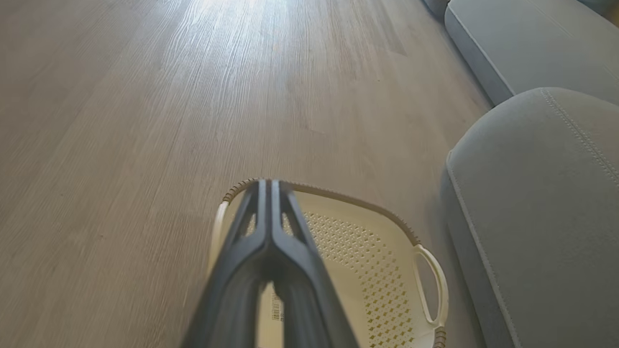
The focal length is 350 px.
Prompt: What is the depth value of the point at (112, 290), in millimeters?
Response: About 468 millimeters.

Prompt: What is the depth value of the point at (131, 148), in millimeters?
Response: About 628 millimeters.

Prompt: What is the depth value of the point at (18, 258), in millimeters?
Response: About 448 millimeters.

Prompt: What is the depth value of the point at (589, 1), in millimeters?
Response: About 1450 millimeters.

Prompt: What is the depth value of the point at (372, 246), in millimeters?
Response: About 578 millimeters.

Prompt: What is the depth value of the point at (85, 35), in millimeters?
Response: About 778 millimeters.

